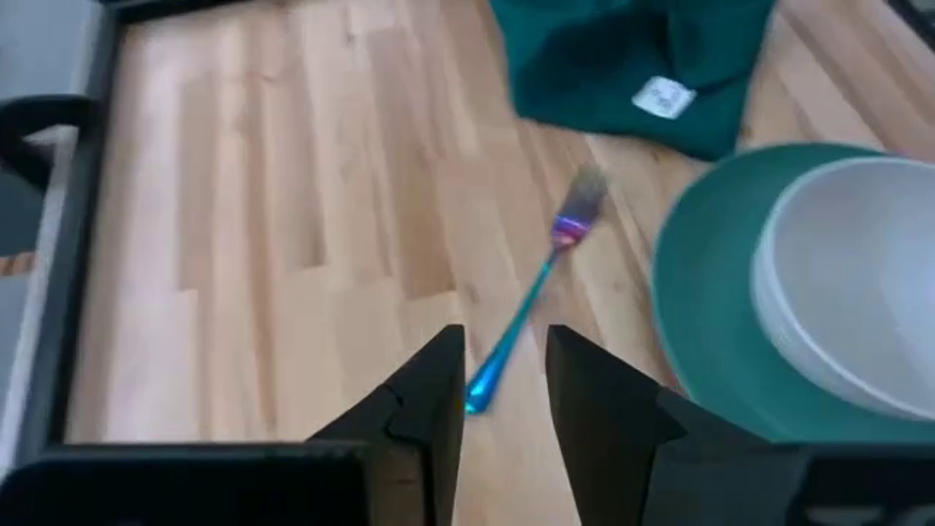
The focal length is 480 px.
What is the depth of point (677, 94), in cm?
40.4
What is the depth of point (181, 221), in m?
0.386
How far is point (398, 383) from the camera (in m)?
0.074
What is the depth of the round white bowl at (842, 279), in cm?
27.5
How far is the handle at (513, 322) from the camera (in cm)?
34.1
